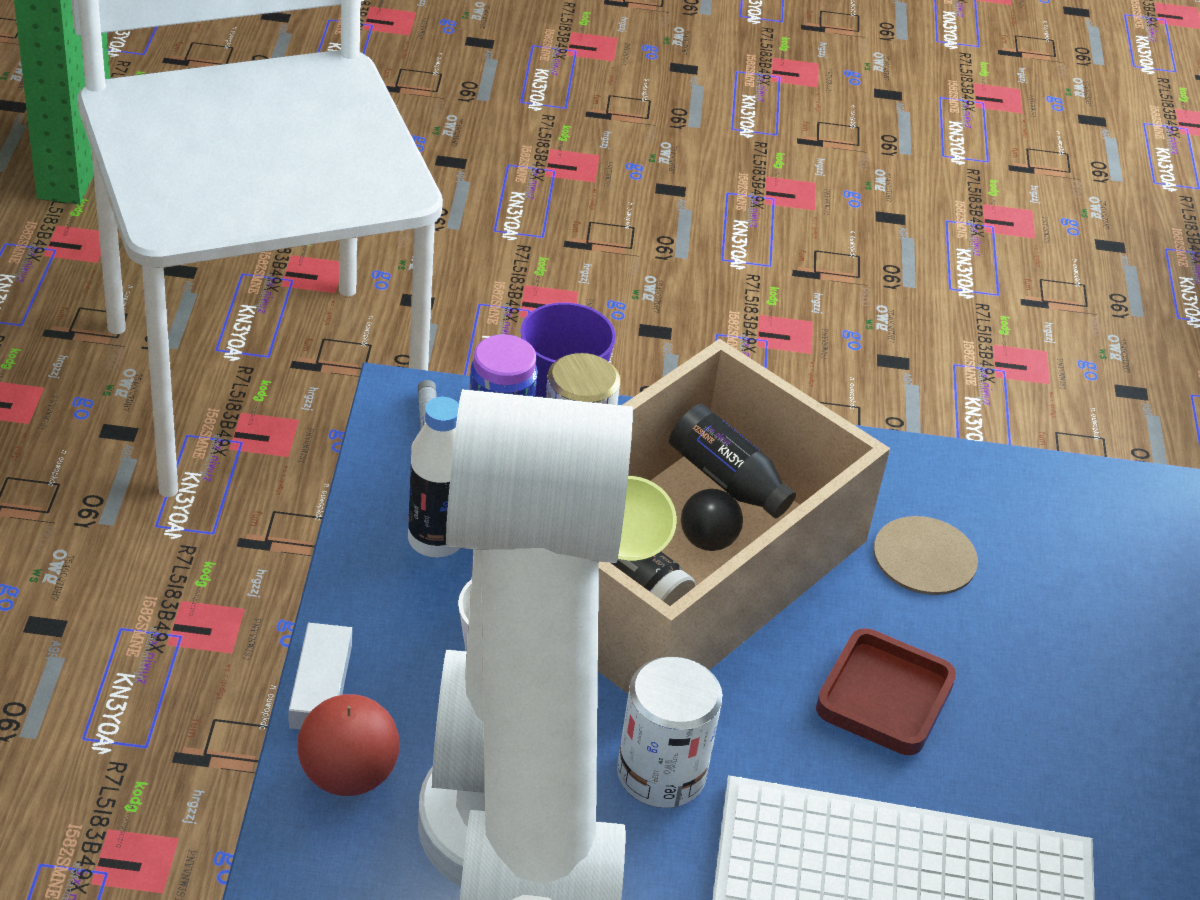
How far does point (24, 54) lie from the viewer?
11.076 ft

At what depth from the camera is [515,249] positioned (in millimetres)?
3599

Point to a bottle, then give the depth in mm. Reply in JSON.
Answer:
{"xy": [730, 460], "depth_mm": 1895}

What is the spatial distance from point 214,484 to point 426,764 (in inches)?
58.28

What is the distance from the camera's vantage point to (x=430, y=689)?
5.854 feet

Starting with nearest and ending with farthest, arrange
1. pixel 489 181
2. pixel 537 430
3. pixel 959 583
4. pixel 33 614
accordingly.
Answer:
pixel 537 430, pixel 959 583, pixel 33 614, pixel 489 181

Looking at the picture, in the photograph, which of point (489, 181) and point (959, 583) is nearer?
point (959, 583)

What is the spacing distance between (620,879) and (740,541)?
50.4 centimetres

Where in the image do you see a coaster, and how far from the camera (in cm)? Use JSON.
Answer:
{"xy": [925, 555], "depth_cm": 194.8}

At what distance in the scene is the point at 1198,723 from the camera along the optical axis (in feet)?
6.02

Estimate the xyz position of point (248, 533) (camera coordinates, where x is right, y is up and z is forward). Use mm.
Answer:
(-511, -121, 3062)

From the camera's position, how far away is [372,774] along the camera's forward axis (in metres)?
1.66

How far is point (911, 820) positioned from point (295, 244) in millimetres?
1447

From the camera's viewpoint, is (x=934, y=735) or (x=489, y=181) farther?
(x=489, y=181)

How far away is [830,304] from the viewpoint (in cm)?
356.8

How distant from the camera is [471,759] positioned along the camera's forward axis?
155.1 cm

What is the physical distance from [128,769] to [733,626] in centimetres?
120.5

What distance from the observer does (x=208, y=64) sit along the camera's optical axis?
391.5 cm

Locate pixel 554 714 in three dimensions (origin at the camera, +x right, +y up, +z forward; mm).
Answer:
(-31, -182, 1446)
